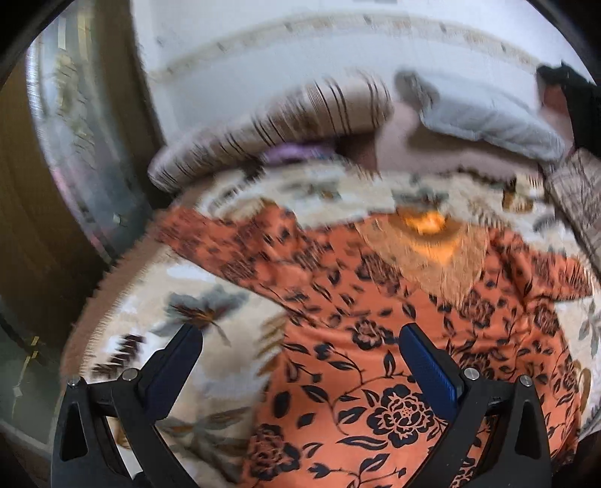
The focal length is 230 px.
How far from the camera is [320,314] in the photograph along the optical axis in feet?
0.96

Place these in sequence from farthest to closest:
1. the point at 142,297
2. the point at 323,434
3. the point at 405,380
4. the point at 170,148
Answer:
the point at 170,148 → the point at 142,297 → the point at 405,380 → the point at 323,434

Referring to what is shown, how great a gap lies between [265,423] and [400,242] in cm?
34.9

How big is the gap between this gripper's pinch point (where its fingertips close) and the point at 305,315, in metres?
0.17

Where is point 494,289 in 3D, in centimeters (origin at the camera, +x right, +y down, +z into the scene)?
(31.4, 4.9, 27.0)

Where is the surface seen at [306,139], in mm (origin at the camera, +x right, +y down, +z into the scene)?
(18, -306, 541)

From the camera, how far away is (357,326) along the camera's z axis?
27.4 centimetres

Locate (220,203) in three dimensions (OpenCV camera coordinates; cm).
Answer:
(-21.2, -14.7, 58.5)

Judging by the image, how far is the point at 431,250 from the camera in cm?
35.8

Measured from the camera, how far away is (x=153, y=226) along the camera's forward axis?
0.55 metres

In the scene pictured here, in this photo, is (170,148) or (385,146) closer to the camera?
(385,146)

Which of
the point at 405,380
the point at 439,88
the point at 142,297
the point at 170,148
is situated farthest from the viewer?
the point at 170,148

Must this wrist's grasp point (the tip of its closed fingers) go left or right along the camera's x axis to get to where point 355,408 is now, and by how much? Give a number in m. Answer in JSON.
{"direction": "right", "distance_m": 0.058}

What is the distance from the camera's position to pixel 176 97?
2.619 feet

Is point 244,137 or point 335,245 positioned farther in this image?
point 244,137

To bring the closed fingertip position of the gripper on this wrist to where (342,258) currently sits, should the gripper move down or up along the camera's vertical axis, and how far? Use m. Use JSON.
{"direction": "up", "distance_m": 0.034}

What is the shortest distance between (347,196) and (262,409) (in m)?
0.47

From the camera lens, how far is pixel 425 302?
28.8 centimetres

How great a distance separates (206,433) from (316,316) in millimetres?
203

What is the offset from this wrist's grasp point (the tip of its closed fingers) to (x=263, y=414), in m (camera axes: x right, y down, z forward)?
(-0.038, 0.131, 0.072)

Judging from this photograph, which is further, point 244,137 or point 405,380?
point 244,137

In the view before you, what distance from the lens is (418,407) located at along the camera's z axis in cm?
18.1

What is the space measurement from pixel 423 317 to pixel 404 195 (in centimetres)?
34.6

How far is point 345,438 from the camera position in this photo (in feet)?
0.57

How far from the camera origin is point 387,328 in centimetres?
26.6

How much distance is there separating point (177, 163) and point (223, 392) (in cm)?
62.5

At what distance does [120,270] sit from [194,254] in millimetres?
229
